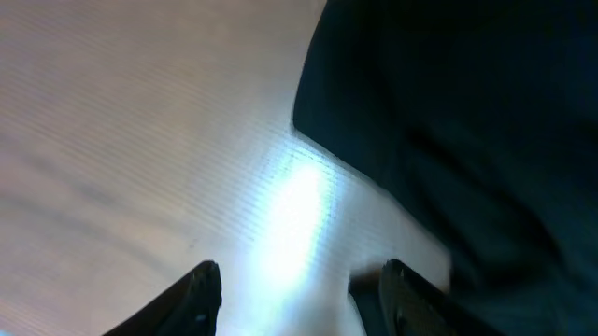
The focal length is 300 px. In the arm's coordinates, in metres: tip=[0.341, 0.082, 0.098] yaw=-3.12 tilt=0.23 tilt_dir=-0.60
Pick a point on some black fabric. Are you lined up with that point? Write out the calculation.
Black fabric: pixel (447, 99)
Where the gripper would land: (331, 167)
Error right in the picture ≈ 0.063 m
Error up in the picture ≈ 0.046 m
Picture right, in the arm's axes = (cos(yaw), sin(yaw)) = (cos(-3.12), sin(-3.12)) = (-1.000, -0.022)
Picture up, in the arm's axes = (-sin(yaw), cos(yaw)) = (0.022, -1.000)
Move = error right * picture right + error up * picture up = 0.063 * (-1.000, -0.022) + 0.046 * (0.022, -1.000) = (-0.062, -0.047) m
Target = tip + move = (0.341, 0.082) + (-0.062, -0.047) = (0.279, 0.035) m
Distance to move = sqrt((-0.062)^2 + (-0.047)^2) = 0.078 m
Lined up (within 0.02 m)? 0.078 >= 0.02, so no
